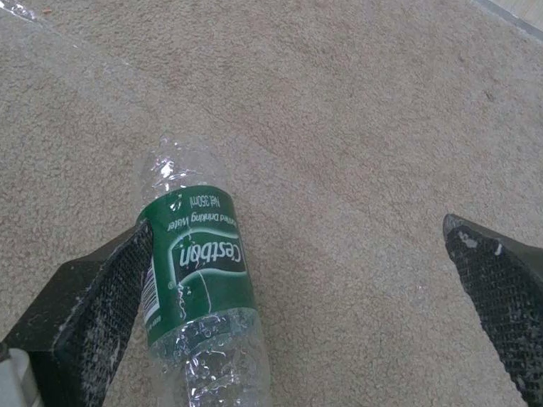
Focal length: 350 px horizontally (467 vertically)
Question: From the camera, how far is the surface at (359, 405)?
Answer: around 21.8 cm

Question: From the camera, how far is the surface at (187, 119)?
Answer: around 28.0 cm

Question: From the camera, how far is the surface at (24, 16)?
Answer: around 27.8 cm

